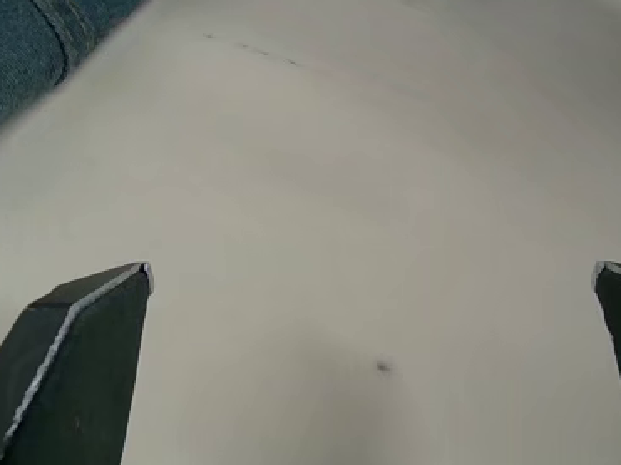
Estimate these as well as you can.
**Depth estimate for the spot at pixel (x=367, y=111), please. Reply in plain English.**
Its depth is about 0.20 meters.

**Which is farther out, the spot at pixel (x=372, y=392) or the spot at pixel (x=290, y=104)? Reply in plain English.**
The more distant is the spot at pixel (x=290, y=104).

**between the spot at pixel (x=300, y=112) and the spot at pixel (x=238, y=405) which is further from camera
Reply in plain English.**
the spot at pixel (x=300, y=112)

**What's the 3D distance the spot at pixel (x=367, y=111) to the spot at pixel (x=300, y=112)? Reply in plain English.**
Somewhere around 0.02 meters.

